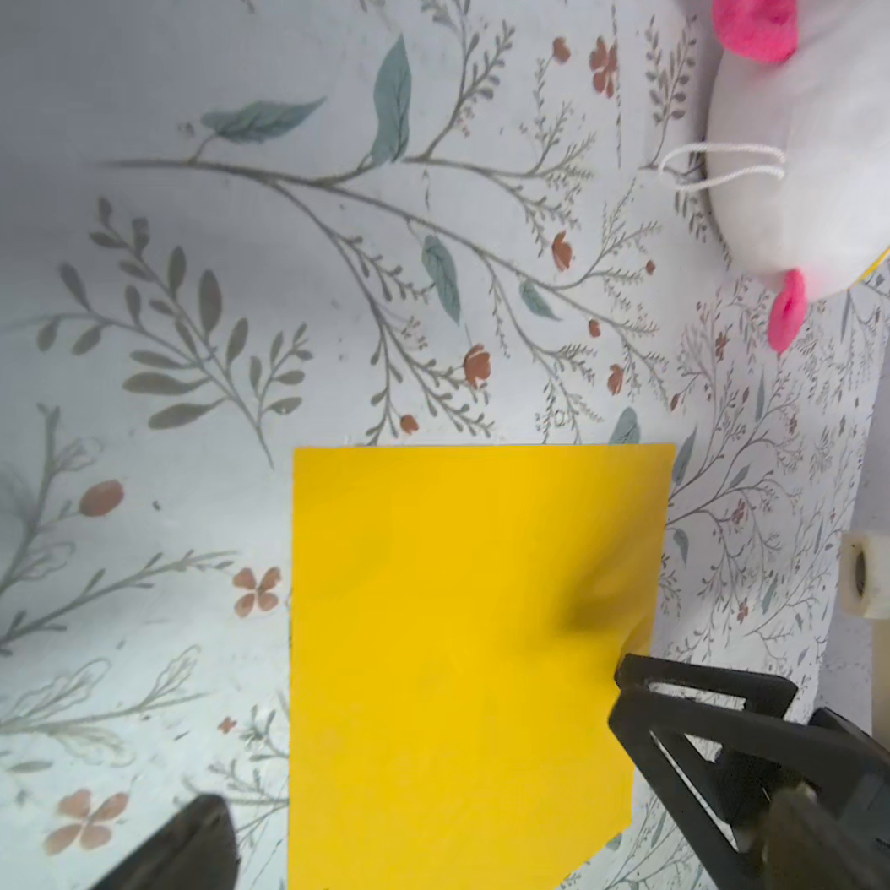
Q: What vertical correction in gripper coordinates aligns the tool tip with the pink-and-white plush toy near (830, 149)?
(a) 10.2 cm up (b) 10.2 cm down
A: (a) 10.2 cm up
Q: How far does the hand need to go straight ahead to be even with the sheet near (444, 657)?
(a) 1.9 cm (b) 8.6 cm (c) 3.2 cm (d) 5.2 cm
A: (b) 8.6 cm
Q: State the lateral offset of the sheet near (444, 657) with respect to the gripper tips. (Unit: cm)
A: 1.9 cm to the left
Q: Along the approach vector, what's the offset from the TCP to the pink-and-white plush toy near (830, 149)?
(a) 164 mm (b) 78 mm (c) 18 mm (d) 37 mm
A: (a) 164 mm
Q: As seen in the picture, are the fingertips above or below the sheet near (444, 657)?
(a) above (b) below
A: (b) below
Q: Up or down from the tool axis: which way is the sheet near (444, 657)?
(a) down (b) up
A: (a) down
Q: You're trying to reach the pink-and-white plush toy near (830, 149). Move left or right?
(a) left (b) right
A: (b) right
